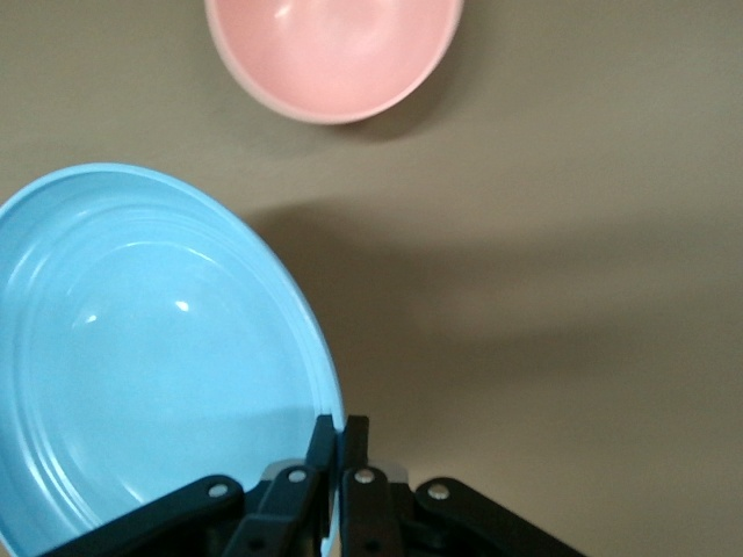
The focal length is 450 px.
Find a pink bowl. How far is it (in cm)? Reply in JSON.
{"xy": [320, 60], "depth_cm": 28.2}
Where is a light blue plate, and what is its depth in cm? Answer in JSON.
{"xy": [166, 362], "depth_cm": 19.0}
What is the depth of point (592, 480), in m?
0.329
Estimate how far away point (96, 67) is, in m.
0.305
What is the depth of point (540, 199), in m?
0.297
